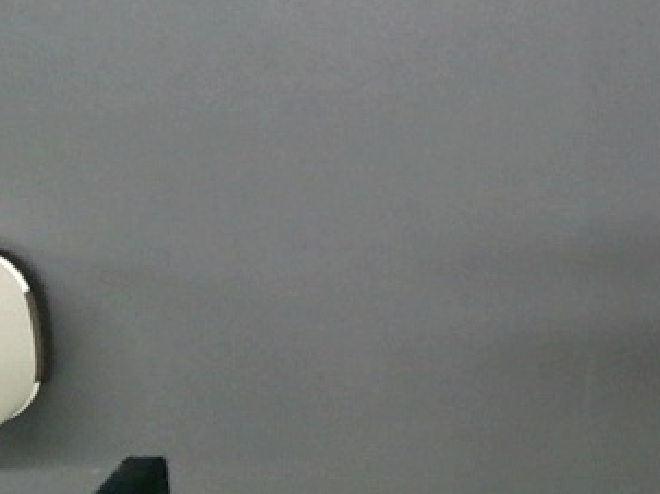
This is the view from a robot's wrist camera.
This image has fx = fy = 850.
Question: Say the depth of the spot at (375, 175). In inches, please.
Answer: Roughly 23.7 in

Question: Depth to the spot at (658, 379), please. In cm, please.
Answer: Roughly 59.9 cm

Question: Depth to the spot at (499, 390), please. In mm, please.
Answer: Roughly 624 mm

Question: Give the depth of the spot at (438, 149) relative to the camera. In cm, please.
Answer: Roughly 58.8 cm

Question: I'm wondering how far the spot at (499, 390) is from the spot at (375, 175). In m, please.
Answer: Roughly 0.185 m

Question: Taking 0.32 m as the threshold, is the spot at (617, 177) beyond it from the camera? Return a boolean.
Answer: True

